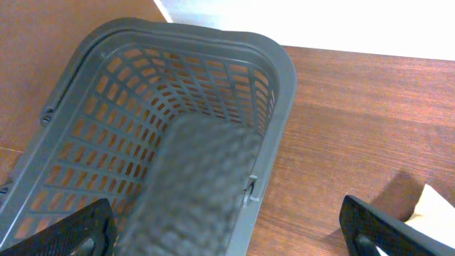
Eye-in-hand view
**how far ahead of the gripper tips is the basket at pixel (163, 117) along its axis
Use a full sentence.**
The basket at pixel (163, 117) lies ahead of the gripper tips, along the gripper axis, by 399 millimeters.

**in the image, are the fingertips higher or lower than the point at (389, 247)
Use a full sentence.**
The fingertips are higher in the image.

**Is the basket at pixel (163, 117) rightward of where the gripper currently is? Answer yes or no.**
no

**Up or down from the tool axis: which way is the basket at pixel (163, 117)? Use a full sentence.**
For pointing at the basket at pixel (163, 117), the required vertical shift in the tool frame is down.

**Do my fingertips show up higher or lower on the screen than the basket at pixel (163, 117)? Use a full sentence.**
The fingertips are lower in the shot.

